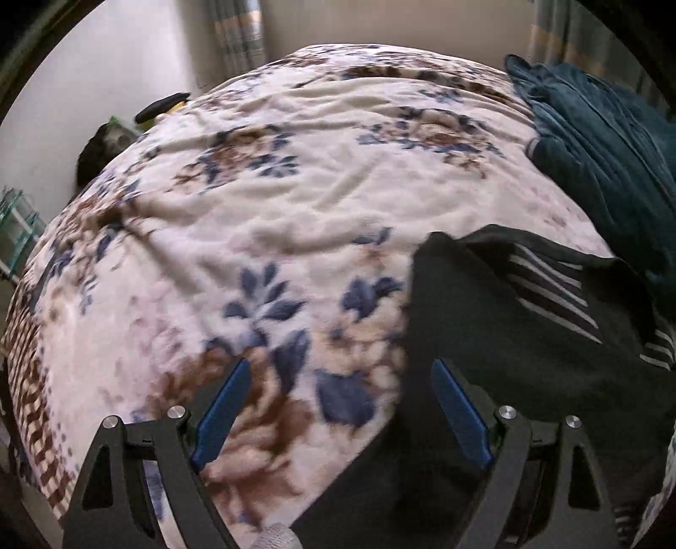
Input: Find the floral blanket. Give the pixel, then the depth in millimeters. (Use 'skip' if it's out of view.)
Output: (295,190), 273 millimetres
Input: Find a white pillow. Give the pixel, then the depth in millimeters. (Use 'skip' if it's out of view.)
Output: skip
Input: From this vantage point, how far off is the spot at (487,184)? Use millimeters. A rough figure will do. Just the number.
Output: 284
